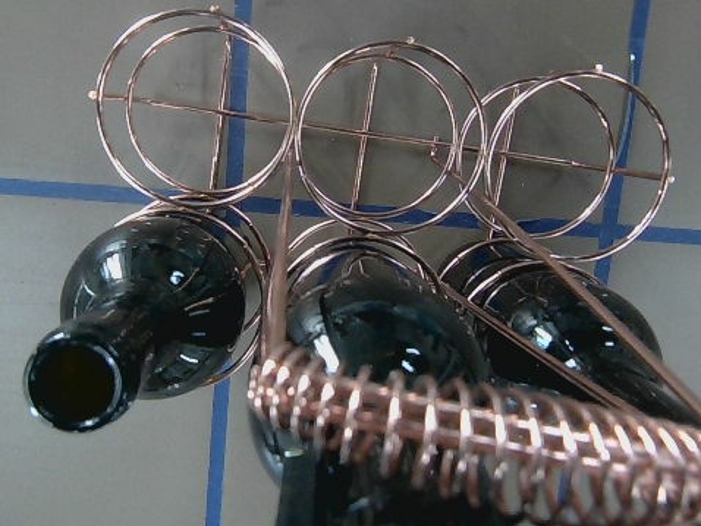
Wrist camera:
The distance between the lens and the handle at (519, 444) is 4.3 in.
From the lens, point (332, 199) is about 16.5 in away.
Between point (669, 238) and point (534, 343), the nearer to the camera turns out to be point (534, 343).
